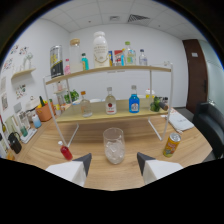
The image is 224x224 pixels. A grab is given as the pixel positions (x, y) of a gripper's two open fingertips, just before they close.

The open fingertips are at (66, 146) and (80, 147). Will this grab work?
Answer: No

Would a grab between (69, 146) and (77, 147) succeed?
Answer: No

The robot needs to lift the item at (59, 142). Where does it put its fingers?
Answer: [[59, 147], [66, 148]]

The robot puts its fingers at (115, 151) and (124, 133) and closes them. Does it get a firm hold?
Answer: No

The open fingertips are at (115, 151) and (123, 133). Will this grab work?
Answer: No

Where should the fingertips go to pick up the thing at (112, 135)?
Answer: [[100, 141], [127, 139]]

